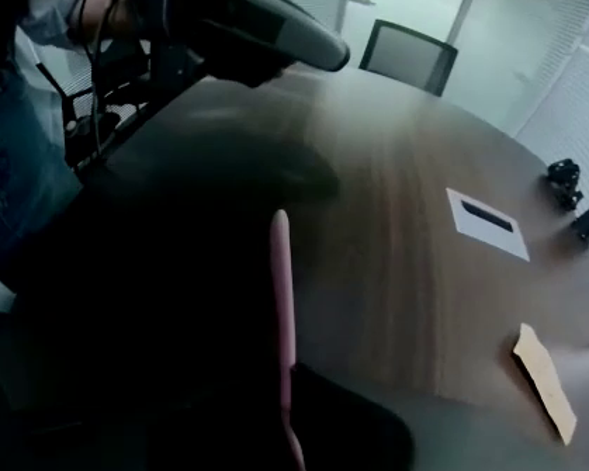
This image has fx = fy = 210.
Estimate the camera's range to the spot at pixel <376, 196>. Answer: roughly 26.1 centimetres
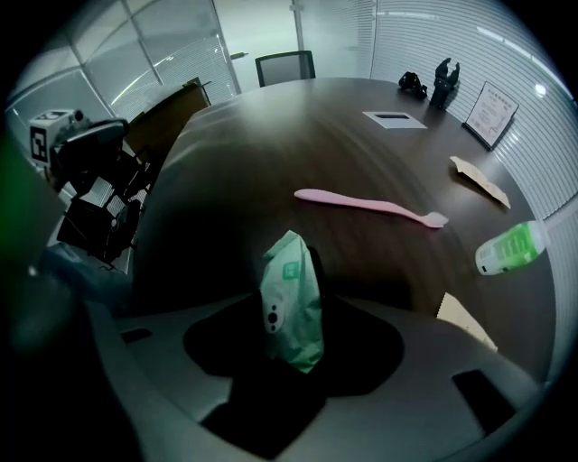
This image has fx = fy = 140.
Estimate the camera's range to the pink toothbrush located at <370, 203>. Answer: roughly 15.2 centimetres
